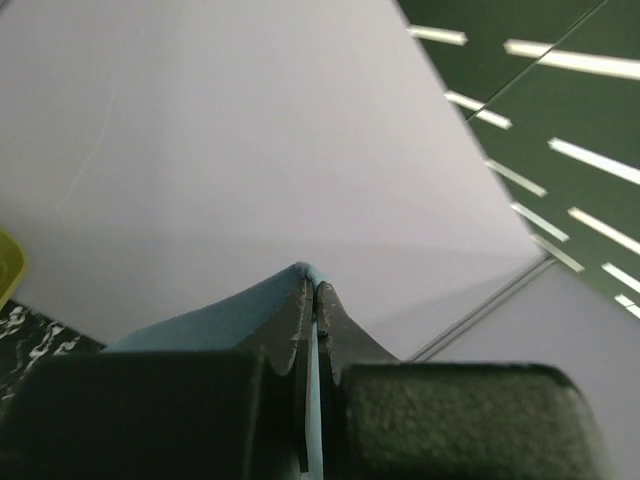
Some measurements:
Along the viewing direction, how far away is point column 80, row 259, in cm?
Roughly 77.1cm
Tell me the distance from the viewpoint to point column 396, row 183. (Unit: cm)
Roughly 84.7cm
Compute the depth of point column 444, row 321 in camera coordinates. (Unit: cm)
Roughly 111.8cm
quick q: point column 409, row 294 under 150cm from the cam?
Yes
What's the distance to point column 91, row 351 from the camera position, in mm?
Roughly 850mm
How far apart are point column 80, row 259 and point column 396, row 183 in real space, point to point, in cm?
Roughly 66.8cm
